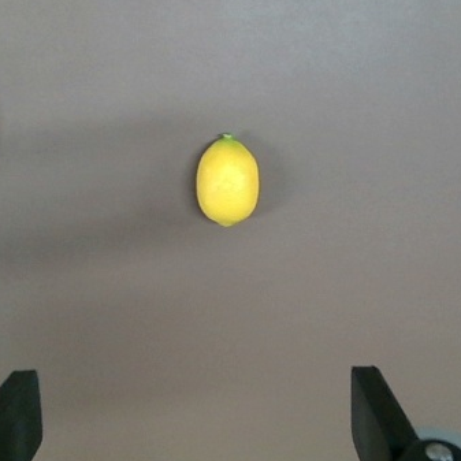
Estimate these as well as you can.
Q: For a straight-on approach to the lemon, what lateral and vertical repositioning does the gripper need first? Measure in mm.
A: right by 9 millimetres, up by 19 millimetres
Q: How far should the end effector advance along its axis to be level with the lemon? Measure in mm.
A: 345 millimetres
